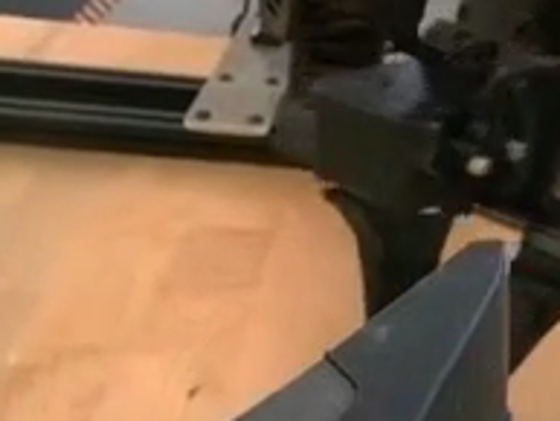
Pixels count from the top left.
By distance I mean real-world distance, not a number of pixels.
How far do you reckon point <546, 268> is from point <349, 33>? Roughly is fine.
11 inches
Between point <483, 309> and point <509, 158>, what's closest to the camera?
point <483, 309>
Along the viewing direction, how far away is point <546, 268>? Roughly is fine.
13 inches
Is point <425, 91> at less than 30 inches from the camera?
yes
What is the depth value of point <349, 33>? Roughly is fine.
22 inches
At what distance from the camera does point <474, 111> appear? Roughly is fine.
12 inches
